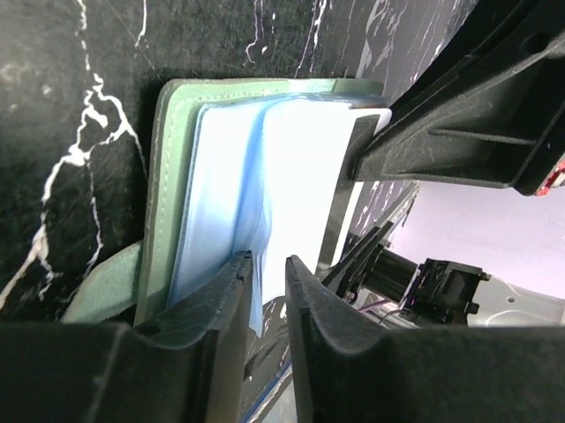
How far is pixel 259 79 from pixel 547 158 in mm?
136

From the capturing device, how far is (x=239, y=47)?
0.100 metres

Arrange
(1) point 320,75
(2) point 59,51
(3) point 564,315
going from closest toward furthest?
(2) point 59,51 < (1) point 320,75 < (3) point 564,315

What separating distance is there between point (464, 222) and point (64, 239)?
768 mm

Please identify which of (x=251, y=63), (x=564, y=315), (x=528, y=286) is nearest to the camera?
(x=251, y=63)

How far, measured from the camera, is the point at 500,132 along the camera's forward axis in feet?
0.555

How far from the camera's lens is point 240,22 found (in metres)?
0.097

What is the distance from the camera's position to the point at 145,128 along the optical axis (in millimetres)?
84

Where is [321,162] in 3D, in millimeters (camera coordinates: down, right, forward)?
(-18, 15, 145)

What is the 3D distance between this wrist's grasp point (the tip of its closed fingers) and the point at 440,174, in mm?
90

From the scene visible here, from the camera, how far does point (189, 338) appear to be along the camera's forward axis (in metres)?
0.066

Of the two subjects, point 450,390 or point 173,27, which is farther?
point 173,27

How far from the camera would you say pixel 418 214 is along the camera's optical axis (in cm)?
78.0

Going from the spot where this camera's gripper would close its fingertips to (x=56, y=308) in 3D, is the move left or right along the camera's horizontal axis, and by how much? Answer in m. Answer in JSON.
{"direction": "left", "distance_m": 0.043}

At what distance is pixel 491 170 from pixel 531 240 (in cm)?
61.2

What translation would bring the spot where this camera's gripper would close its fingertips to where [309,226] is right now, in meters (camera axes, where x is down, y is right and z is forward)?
(-0.013, 0.019, 0.016)

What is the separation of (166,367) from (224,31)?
0.079m

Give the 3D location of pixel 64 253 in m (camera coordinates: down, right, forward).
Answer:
(0.009, -0.046, 0.079)

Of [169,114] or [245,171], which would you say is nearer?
[169,114]

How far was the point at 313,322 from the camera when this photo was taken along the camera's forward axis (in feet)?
0.258

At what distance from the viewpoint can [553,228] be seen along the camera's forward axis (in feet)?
2.165

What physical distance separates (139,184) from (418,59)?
0.879 ft

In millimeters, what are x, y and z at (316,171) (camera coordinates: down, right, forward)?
(-15, 13, 146)

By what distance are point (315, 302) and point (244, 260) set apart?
43 millimetres

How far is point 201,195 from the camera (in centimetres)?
10.1

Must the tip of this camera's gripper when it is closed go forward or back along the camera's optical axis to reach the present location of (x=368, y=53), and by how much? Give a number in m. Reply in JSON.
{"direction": "forward", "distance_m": 0.039}

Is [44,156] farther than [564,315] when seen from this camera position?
No
